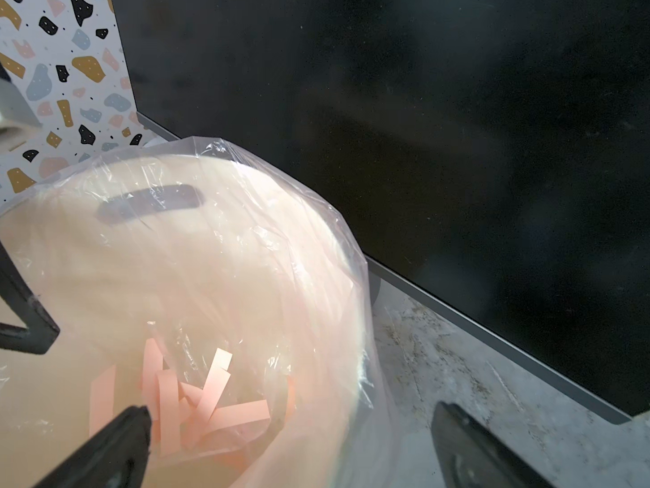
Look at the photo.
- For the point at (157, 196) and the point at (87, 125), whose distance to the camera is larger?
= point at (87, 125)
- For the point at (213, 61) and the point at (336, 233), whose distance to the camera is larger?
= point at (213, 61)
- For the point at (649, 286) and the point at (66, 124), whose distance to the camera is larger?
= point at (66, 124)
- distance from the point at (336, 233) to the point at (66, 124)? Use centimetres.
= 70.1
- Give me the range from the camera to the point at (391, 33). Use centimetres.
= 20.4
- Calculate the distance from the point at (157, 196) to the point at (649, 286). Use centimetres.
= 34.7
